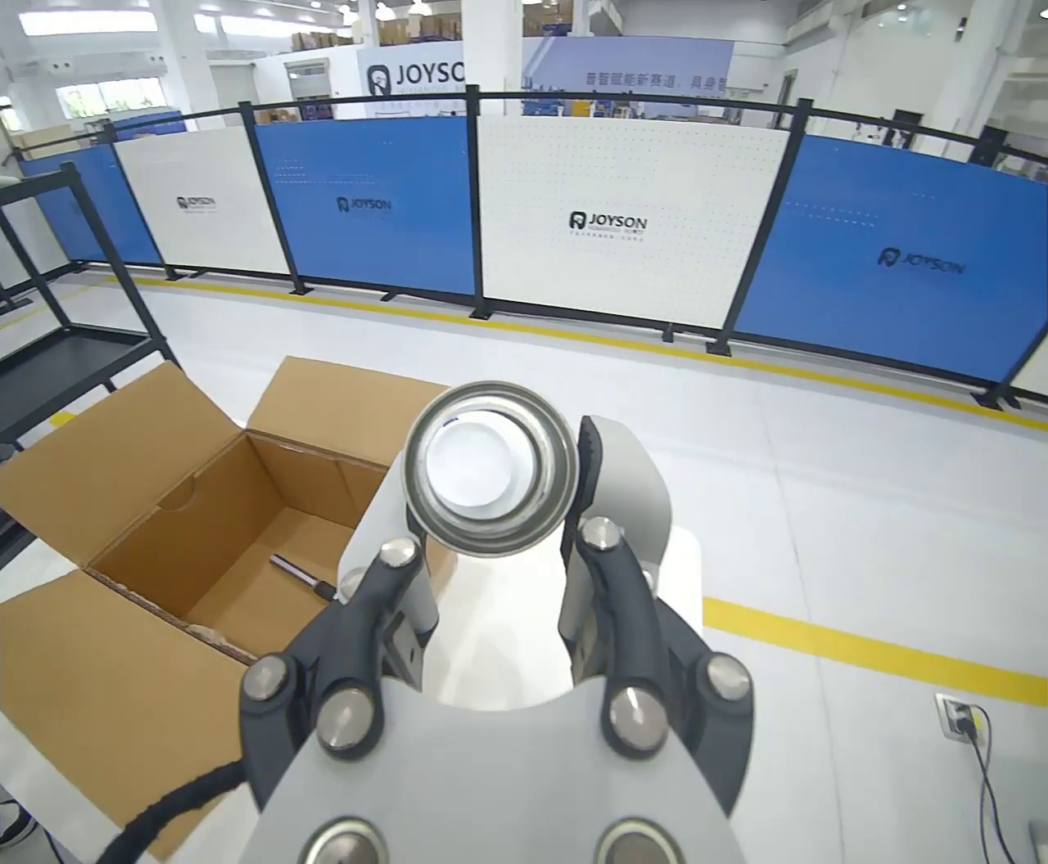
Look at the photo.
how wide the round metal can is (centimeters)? 4.2 cm
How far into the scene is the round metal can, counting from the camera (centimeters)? 8.9 cm
